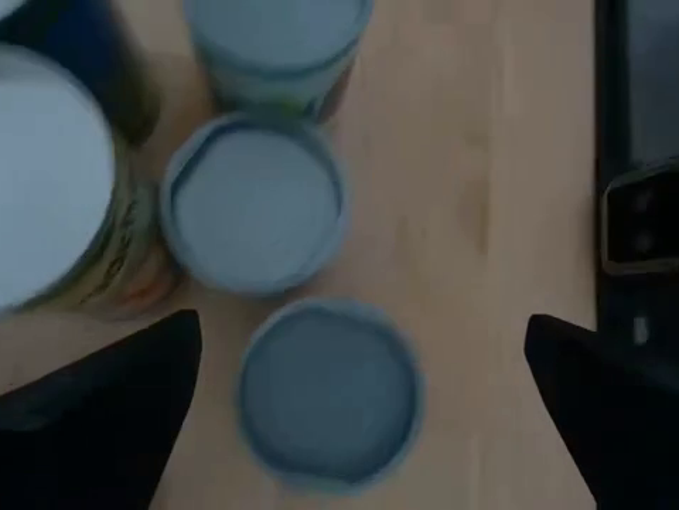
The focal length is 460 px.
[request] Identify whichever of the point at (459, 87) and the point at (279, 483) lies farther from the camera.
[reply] The point at (459, 87).
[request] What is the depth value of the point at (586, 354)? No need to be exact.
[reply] Roughly 88 mm.
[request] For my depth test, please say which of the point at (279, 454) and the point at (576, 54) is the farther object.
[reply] The point at (576, 54).
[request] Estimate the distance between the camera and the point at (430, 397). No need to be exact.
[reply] Roughly 211 mm.
